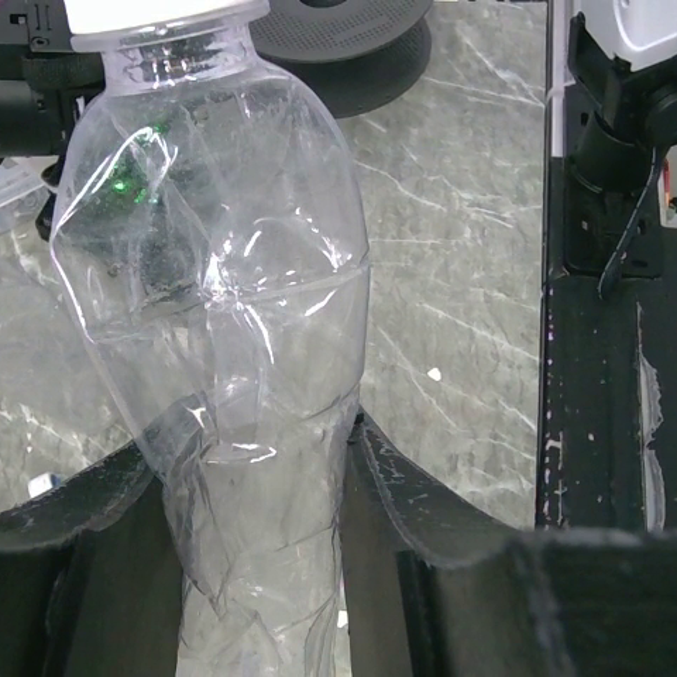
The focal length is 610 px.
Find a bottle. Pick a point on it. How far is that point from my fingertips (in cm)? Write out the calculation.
Where the fingertips would meet: pixel (271, 414), depth ≈ 14.9 cm
Bottle: pixel (208, 243), depth ≈ 10.1 cm
Ahead = object depth - fingertip depth = 10.1 - 14.9 = -4.8 cm
Right of the fingertips ≈ -0.9 cm
Down from the fingertips ≈ -3.4 cm
Straight-line distance = sqrt(ahead^2 + right^2 + down^2) = sqrt((-4.8)^2 + (-0.9)^2 + (-3.4)^2) = 6.0 cm
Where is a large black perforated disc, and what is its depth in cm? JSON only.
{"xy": [308, 34], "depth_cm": 53.0}
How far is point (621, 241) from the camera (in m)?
0.449
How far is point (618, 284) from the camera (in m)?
0.450
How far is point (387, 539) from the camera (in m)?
0.073
